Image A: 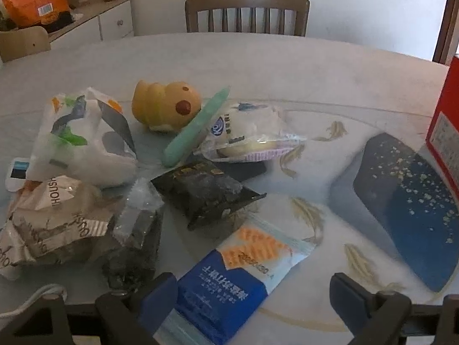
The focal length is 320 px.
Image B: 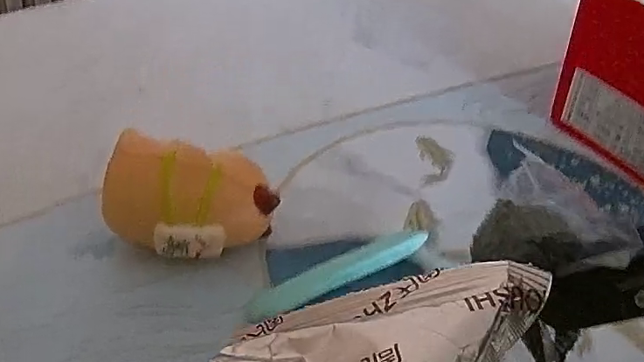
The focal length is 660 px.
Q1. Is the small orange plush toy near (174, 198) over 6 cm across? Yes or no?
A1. No

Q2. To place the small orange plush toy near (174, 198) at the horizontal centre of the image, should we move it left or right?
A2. Right

